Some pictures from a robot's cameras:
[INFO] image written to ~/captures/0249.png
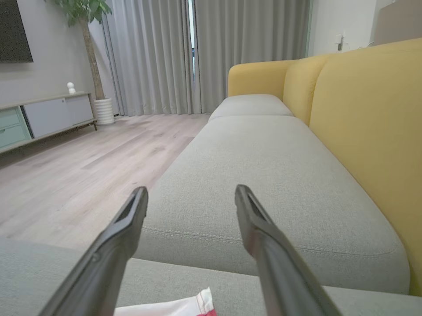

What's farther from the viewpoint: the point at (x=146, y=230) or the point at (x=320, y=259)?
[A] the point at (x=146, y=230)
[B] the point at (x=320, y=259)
[A] the point at (x=146, y=230)
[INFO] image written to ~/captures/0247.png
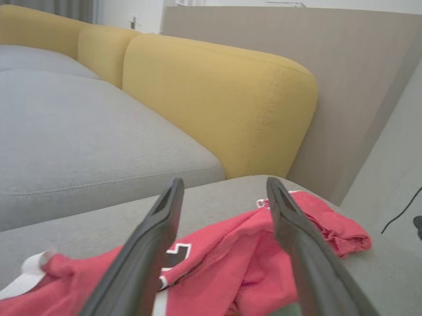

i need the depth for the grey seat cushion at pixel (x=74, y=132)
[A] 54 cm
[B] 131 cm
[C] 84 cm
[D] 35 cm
[A] 54 cm
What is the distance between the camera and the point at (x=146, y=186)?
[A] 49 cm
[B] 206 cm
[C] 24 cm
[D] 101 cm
[A] 49 cm
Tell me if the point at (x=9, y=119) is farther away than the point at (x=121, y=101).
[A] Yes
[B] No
[B] No
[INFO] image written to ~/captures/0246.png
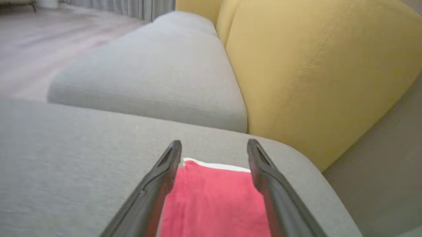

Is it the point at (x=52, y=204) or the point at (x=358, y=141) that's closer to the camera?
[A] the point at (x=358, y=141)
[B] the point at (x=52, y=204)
[B] the point at (x=52, y=204)
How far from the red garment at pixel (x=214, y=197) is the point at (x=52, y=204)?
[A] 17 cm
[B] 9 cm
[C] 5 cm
[A] 17 cm
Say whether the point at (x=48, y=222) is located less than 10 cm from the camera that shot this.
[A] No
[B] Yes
[A] No
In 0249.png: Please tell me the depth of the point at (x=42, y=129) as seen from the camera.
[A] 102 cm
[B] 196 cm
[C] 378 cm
[B] 196 cm
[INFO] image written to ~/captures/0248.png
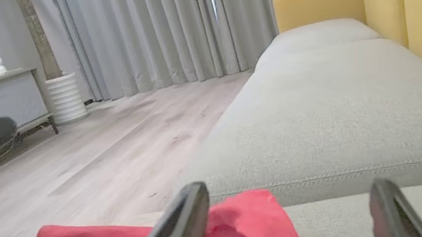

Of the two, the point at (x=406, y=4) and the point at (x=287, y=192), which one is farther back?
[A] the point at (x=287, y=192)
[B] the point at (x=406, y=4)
[B] the point at (x=406, y=4)
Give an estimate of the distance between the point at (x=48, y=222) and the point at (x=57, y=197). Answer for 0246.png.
3 cm
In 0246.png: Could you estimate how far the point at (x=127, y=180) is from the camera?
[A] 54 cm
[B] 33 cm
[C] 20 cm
[C] 20 cm
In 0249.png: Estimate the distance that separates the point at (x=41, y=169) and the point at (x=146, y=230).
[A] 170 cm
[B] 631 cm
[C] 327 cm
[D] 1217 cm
[A] 170 cm
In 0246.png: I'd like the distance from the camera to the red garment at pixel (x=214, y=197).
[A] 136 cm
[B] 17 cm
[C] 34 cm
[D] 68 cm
[B] 17 cm
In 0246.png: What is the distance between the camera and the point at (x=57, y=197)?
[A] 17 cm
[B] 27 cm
[A] 17 cm
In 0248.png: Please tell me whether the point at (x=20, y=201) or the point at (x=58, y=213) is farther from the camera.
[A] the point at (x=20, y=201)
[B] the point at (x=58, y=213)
[A] the point at (x=20, y=201)
